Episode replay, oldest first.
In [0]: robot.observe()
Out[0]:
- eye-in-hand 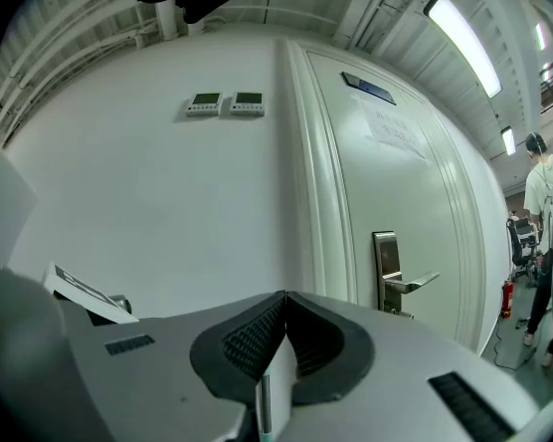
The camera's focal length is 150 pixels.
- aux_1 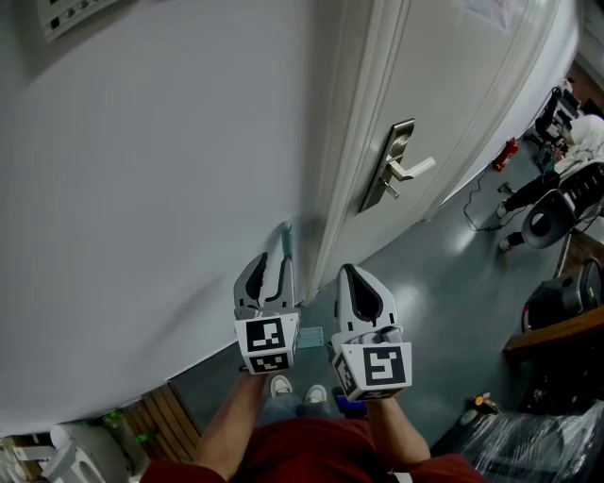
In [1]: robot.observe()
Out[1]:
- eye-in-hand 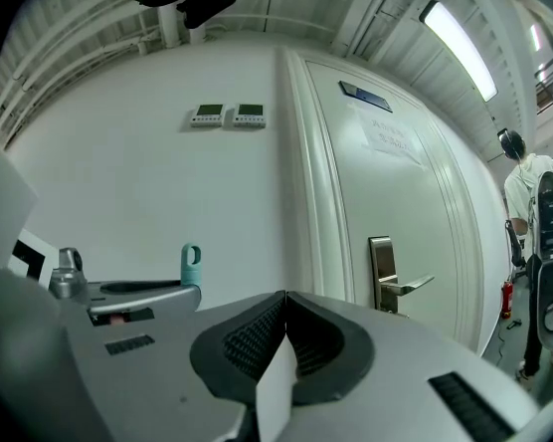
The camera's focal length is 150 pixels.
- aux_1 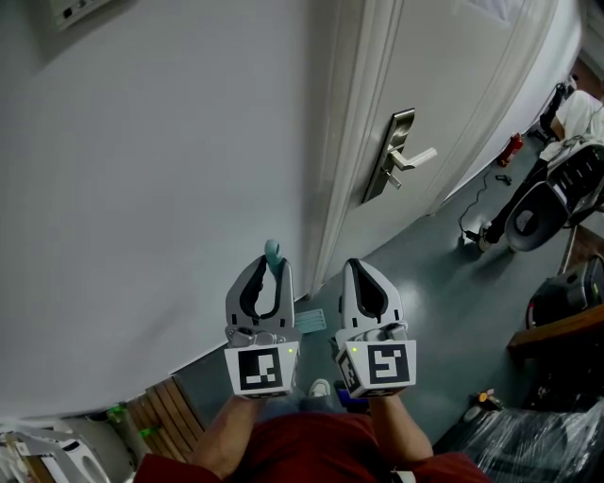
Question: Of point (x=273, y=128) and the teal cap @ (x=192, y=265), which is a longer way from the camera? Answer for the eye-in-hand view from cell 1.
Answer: point (x=273, y=128)

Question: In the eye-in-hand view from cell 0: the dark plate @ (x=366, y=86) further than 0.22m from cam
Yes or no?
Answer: yes

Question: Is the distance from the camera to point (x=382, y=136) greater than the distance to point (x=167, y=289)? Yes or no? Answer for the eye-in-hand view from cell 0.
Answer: yes

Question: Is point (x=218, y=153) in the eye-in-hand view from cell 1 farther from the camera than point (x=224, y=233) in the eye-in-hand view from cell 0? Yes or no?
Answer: yes

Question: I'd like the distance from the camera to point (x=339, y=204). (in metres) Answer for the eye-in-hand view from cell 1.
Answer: ~0.328m

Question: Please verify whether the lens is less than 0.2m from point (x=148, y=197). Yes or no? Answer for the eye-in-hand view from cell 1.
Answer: no

